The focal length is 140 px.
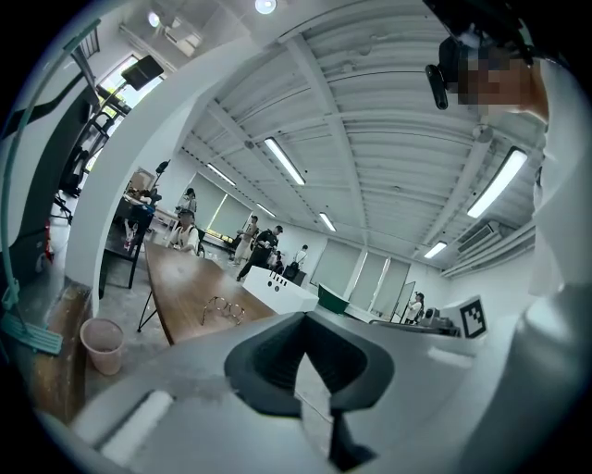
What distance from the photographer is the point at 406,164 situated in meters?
1.62

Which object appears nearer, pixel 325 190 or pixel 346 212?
pixel 325 190

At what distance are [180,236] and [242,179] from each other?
338.0 cm

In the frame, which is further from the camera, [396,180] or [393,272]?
[393,272]

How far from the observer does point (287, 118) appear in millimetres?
1743

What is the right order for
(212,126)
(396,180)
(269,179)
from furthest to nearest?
(269,179) → (212,126) → (396,180)

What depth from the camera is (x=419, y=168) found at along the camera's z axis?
5.092 ft

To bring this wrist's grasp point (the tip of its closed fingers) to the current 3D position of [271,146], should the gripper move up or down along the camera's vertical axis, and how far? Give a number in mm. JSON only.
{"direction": "up", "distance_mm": 1598}

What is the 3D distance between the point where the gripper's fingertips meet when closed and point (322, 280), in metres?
4.84

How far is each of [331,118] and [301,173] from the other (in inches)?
69.18

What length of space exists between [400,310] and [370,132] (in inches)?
150.33

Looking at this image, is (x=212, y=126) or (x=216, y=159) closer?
(x=212, y=126)

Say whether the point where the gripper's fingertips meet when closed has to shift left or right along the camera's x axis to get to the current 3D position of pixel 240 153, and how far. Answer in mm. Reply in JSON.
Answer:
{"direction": "left", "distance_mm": 1550}

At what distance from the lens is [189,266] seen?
758mm

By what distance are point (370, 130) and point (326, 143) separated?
0.73m

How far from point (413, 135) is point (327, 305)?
4.66 metres

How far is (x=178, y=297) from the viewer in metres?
0.43

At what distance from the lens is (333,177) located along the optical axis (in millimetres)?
2721

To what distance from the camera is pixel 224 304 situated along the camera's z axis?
585 millimetres

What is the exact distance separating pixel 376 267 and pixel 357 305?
1.45 meters

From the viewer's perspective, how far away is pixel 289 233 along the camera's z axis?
542.3 cm

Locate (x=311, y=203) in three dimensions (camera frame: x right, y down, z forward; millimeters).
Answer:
(323, -1167, 4270)

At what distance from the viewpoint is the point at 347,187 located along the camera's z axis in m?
2.81

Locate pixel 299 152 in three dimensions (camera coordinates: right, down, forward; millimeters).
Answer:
(-33, -1687, 2408)

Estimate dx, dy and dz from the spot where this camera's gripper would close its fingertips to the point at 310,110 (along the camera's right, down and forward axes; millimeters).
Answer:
(120, -1833, 1391)

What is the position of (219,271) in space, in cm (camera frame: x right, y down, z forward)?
(-63.3, 24.4, 98.7)

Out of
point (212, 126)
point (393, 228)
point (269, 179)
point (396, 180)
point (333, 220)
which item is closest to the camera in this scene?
point (396, 180)
